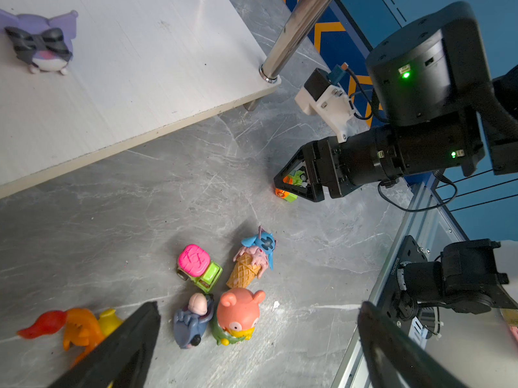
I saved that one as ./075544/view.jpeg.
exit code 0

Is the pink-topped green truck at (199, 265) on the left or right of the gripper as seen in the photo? Left, no doubt.
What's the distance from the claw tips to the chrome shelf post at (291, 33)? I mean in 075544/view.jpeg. My estimate: 11.2 inches.
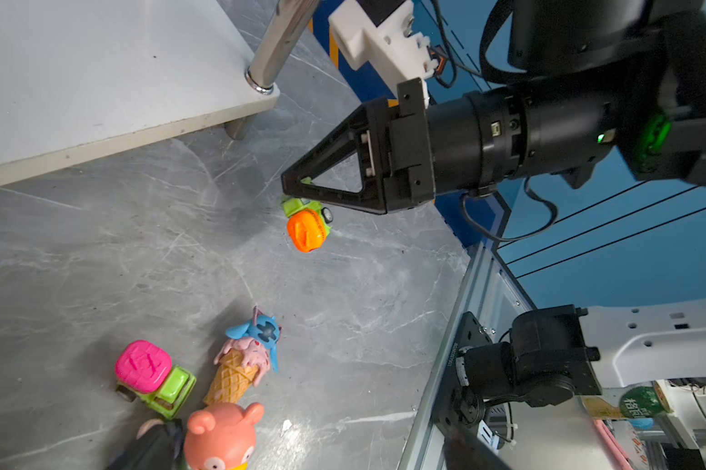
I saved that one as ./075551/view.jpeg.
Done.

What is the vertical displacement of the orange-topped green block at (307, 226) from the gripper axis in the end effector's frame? 0.3 inches up in the wrist view.
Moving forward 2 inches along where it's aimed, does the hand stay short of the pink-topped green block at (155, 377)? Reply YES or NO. YES.
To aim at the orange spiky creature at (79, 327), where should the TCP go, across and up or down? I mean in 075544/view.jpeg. Translate 5.1 inches to the left and 2.6 inches down.
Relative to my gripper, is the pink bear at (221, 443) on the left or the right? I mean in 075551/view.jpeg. For the pink bear at (221, 443), it's left.
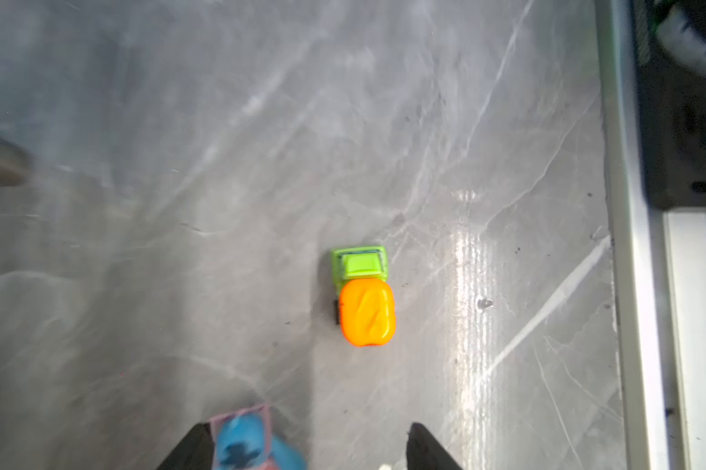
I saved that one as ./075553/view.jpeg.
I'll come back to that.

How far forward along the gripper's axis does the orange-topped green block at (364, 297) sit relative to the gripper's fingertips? About 2.3 inches, forward only.
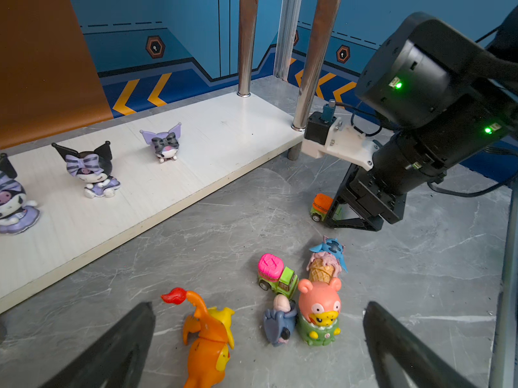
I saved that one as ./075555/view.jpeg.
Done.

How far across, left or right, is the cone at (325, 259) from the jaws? Looks like 3.3 inches to the right.
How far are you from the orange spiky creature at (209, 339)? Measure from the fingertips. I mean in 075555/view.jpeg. 5.3 inches from the fingertips.
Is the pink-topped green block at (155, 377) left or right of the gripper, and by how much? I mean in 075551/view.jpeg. For the pink-topped green block at (155, 377): 3.6 inches to the left.
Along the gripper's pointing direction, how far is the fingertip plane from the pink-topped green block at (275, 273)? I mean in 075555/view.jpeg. 4.8 inches more.
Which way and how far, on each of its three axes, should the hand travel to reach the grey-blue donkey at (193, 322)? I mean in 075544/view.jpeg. 2.3 inches to the left, 4.1 inches down and 2.6 inches forward in the hand's frame.
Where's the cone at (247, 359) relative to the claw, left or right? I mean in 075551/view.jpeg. From what I can see, left.
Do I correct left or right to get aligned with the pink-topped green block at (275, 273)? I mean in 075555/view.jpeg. Right, as far as I can tell.
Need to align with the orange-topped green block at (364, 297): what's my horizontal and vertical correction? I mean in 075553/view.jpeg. 1.1 inches to the right and 0.5 inches up.
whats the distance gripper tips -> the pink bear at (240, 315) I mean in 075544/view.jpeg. About 4.7 inches straight-line.
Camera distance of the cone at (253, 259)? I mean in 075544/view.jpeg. Around 9.7 inches.
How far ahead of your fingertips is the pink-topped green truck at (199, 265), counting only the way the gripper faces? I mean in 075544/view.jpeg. About 4.0 inches.
